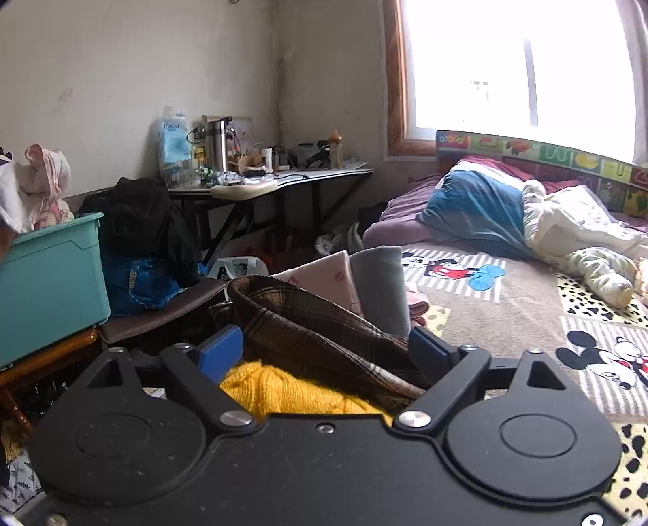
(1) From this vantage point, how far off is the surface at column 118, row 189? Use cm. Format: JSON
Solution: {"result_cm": 75.5}
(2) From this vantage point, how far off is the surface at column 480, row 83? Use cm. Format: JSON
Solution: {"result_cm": 116.6}
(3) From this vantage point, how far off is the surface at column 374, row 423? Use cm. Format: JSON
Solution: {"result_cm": 6.1}
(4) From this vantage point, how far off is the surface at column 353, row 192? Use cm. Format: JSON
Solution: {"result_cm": 160.9}
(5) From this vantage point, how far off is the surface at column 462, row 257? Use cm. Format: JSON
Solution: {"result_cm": 80.4}
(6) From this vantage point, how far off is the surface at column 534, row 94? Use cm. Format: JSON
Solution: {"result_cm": 103.0}
